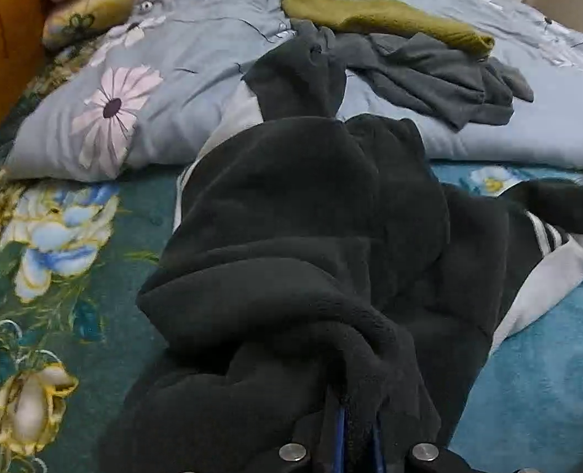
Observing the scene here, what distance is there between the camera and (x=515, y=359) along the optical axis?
0.257m

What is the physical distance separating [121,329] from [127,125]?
21.9 cm

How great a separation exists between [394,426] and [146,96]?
1.357ft

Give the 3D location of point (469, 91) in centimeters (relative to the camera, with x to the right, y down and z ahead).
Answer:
(20.9, -19.1, 35.5)

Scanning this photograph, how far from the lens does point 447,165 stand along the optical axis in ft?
1.198

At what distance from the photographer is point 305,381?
0.103 meters

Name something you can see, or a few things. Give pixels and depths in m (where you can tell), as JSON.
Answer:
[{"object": "black fleece jacket", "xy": [311, 262]}, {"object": "quilt", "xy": [212, 19], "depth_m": 0.463}, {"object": "teal bedspread", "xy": [565, 366], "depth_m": 0.247}]

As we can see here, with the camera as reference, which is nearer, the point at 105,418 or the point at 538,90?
the point at 105,418

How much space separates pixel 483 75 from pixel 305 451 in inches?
18.79

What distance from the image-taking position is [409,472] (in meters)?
0.062

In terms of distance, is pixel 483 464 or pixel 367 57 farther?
pixel 367 57

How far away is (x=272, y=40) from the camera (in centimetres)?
47.6

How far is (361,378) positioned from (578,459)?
32.1cm

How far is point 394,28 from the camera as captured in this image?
424 mm

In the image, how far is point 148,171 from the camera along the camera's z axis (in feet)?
1.197

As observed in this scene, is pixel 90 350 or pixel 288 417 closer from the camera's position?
pixel 288 417

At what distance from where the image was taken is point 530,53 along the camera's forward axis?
647mm

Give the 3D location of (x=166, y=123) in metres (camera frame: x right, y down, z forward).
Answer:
(-0.138, -0.125, 0.340)
